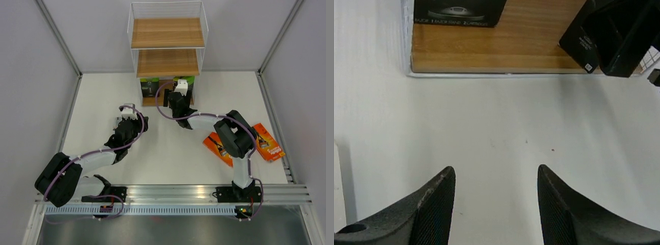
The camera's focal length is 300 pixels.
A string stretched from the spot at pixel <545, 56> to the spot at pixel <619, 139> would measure 12.7cm.
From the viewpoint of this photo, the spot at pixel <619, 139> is 33.8cm away.
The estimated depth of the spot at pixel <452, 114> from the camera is 29.3cm.
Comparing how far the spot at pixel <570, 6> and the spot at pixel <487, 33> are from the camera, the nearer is the spot at pixel <487, 33>.
